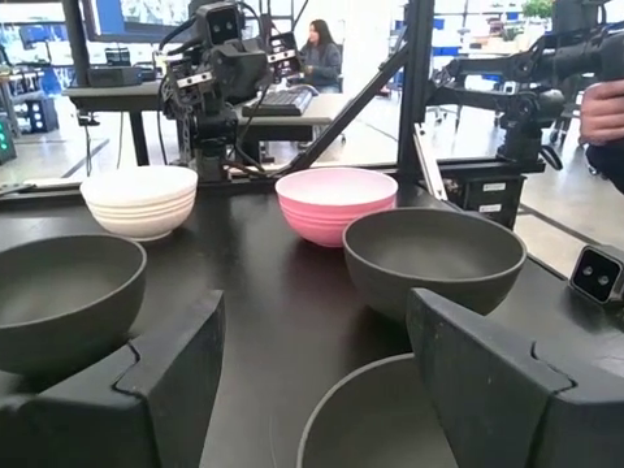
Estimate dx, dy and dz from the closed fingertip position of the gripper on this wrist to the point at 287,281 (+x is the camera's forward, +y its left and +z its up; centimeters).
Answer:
(35.1, 2.9, -3.2)

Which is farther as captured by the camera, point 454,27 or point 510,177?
point 454,27

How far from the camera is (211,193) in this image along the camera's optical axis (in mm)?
728

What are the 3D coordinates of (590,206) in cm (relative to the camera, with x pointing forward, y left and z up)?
(293.7, -185.4, 18.6)

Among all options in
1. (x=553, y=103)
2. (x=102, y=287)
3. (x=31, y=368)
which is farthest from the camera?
(x=553, y=103)

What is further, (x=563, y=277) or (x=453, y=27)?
(x=453, y=27)

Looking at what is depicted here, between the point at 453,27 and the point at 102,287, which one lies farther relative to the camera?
the point at 453,27

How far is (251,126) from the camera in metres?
1.05

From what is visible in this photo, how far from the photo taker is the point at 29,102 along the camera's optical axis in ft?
14.02

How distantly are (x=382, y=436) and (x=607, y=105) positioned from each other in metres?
0.47

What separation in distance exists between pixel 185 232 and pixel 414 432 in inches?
16.39

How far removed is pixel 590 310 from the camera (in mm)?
415

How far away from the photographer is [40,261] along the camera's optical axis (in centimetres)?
36.7

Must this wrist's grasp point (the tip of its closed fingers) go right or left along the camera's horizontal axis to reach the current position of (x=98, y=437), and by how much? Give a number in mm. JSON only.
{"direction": "left", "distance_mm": 25}

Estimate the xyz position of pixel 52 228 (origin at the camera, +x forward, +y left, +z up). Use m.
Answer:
(0.589, 0.382, 0.009)

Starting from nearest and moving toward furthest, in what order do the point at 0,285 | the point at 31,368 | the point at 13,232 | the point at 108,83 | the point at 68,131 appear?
the point at 31,368 → the point at 0,285 → the point at 13,232 → the point at 108,83 → the point at 68,131

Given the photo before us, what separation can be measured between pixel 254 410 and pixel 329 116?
0.90 meters

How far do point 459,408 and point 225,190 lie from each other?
0.68m

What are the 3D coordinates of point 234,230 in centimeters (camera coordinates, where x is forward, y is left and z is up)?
(58.3, 10.9, 0.5)

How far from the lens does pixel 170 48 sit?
23.67 inches

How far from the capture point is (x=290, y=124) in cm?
105.3

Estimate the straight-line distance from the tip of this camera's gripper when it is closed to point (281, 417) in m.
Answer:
0.21

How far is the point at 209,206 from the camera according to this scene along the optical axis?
0.67 meters

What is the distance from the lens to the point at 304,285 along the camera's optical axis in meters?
0.45

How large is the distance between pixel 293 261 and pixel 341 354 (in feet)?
0.56

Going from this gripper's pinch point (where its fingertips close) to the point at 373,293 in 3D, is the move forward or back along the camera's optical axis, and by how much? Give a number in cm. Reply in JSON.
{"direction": "forward", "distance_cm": 23.9}
